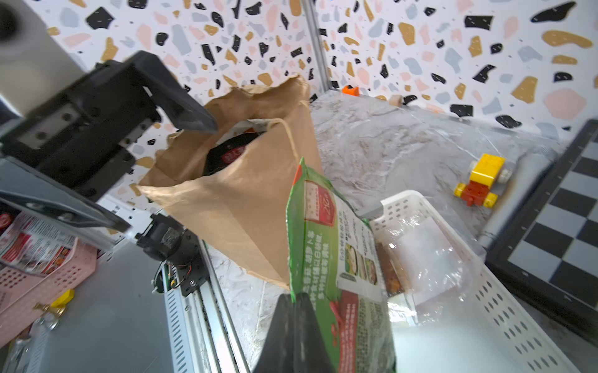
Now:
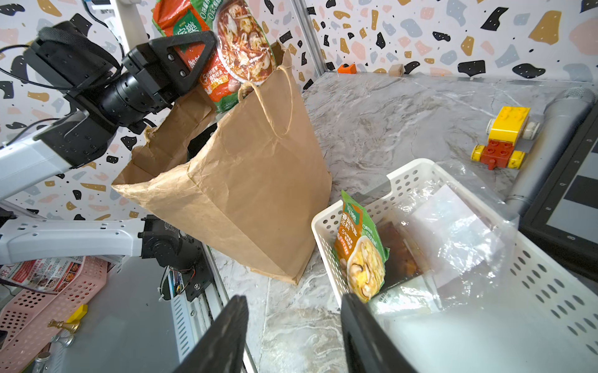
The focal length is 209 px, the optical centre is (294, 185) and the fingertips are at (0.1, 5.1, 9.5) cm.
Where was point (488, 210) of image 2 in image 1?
[462, 244]
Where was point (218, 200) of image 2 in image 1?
[236, 210]
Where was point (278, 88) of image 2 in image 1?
[299, 119]
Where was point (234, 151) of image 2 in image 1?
[256, 171]
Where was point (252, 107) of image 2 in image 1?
[277, 136]
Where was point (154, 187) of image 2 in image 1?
[180, 194]
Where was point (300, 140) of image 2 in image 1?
[310, 163]
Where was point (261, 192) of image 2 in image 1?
[273, 207]
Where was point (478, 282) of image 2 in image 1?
[449, 303]
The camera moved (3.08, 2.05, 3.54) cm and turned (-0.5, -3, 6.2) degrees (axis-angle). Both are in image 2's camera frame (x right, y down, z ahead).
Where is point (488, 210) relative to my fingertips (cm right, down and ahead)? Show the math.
In image 1: (462, 244)
Lens distortion: small, but non-square pixels can throw off triangulation
Estimated depth ≈ 23.7 cm
Right of the camera = (x − centre x) × depth ÷ focal length = (488 − 294) × 23.7 ÷ 209 = 22.0 cm
Down from the camera = (y − centre y) × depth ÷ focal length = (210 − 185) × 23.7 ÷ 209 = 2.8 cm
From the fingertips = (right, down, depth) − fingertips = (22.0, 2.8, 23.7) − (0.1, 5.1, 9.5) = (21.9, -2.3, 14.2) cm
Is that point where the fingertips would close? no
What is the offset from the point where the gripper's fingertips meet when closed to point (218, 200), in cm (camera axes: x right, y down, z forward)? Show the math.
In image 1: (236, 210)
Lens distortion: small
Without the rotation = (236, 210) rotated by (0.5, 3, -6.2) degrees = (251, 213)
Disparity in x = 251 − 218 = 33 px
Pixels from centre = 251 − 294 = -43 px
Depth = (focal length × move right − pixels from centre × move ahead) ÷ disparity = (209 × 3.08 − (-43) × 3.54) ÷ 33 = (643.72 − (-152.22)) ÷ 33 = 795.94 ÷ 33 = 24.1 cm
Right of the camera = (x − centre x) × depth ÷ focal length = (218 − 294) × 24.1 ÷ 209 = -8.8 cm
Down from the camera = (y − centre y) × depth ÷ focal length = (200 − 185) × 24.1 ÷ 209 = 1.7 cm
From the fingertips = (right, down, depth) − fingertips = (-8.8, 1.7, 24.1) − (0.1, 5.1, 9.5) = (-8.9, -3.4, 14.6) cm
Is that point where the fingertips would close? no
